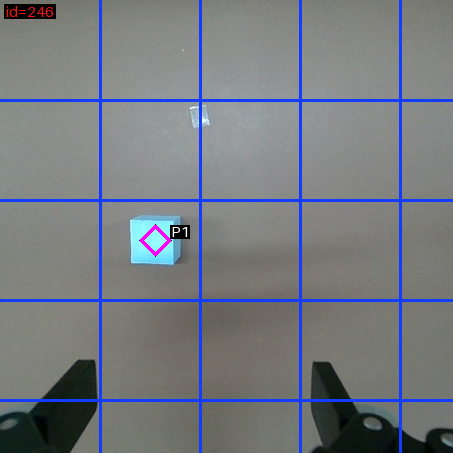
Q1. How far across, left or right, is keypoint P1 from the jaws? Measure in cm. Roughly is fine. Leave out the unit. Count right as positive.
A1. -9

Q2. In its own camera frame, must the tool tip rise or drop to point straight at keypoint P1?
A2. up

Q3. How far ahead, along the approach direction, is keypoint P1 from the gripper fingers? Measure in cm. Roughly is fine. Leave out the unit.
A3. 33

